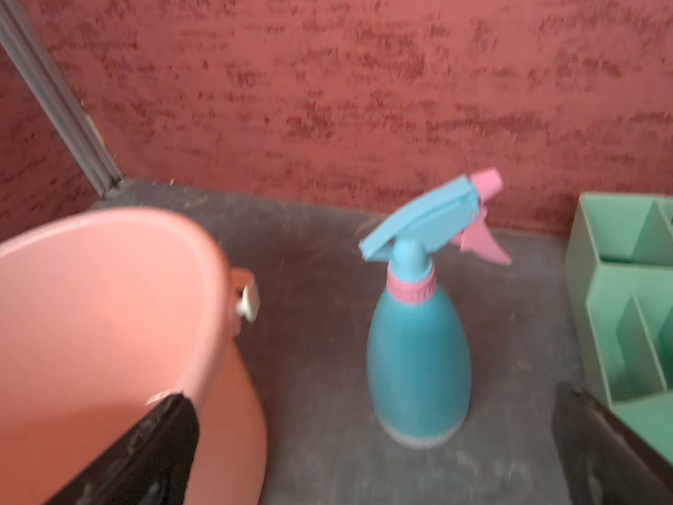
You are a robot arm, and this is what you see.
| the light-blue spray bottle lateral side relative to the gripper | right |
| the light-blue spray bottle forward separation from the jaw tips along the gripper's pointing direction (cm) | 11.8 |
